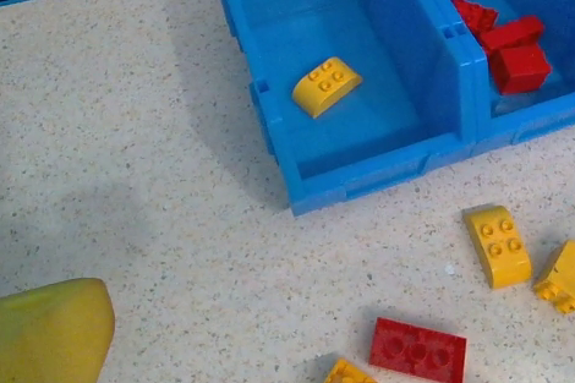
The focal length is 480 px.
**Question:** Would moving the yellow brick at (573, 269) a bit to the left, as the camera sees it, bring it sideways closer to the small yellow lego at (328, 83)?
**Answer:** yes

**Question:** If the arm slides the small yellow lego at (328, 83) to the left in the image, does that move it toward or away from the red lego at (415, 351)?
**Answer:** away from

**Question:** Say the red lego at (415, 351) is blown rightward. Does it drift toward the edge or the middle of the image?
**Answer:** the edge

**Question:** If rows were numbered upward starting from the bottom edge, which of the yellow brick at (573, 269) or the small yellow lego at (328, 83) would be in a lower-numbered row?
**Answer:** the yellow brick

